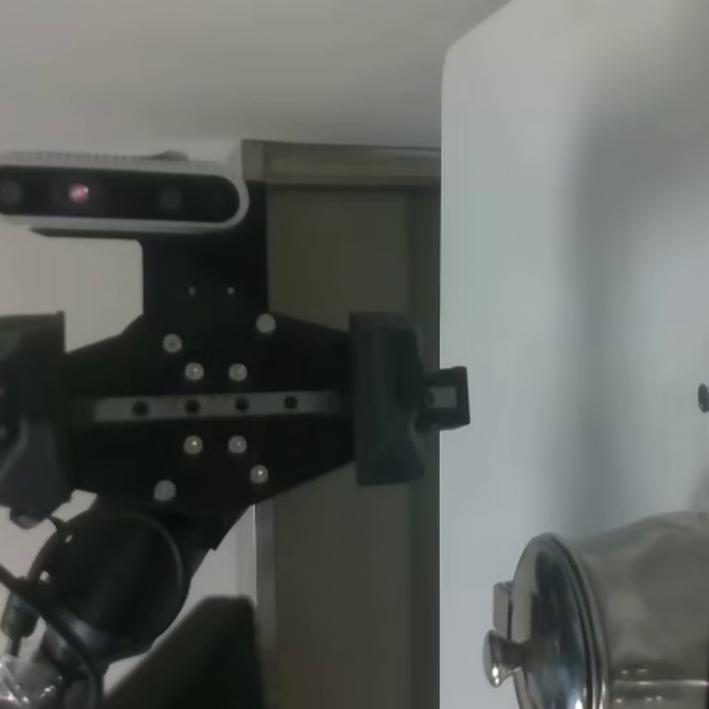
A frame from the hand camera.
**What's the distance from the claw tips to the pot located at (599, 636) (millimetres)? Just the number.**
205

